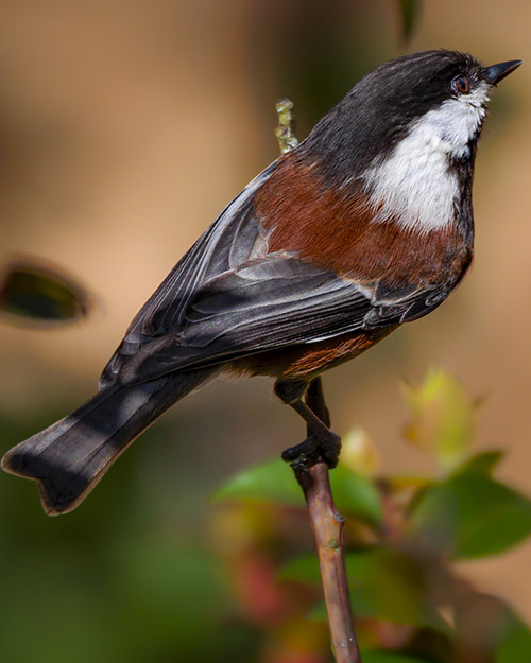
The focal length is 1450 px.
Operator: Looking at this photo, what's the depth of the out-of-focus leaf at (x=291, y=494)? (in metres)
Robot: around 0.284m
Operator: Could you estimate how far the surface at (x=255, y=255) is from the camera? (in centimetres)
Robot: around 30.1cm
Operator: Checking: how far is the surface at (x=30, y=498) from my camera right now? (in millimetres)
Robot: around 376mm
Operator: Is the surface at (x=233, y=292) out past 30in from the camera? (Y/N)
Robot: N
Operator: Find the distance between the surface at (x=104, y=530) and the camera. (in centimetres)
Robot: around 35.7cm
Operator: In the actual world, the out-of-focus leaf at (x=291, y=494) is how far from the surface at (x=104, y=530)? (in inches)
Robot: around 3.4in
